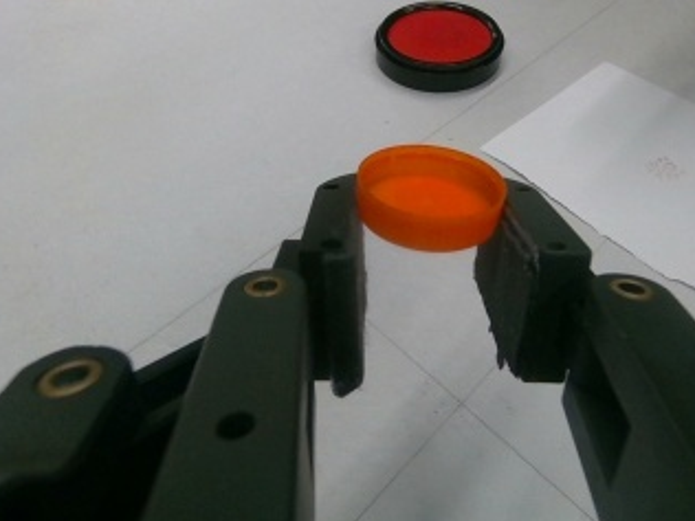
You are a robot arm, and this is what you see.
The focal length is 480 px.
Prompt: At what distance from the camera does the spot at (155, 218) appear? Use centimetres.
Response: 20.6 centimetres

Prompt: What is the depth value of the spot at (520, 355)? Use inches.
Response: 3.2 inches

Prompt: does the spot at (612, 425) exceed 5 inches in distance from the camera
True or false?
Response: false

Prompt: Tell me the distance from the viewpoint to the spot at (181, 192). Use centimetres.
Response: 21.3 centimetres

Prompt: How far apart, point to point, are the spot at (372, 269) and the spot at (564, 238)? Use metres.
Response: 0.109 metres

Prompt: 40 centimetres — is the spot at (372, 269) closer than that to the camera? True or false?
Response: true

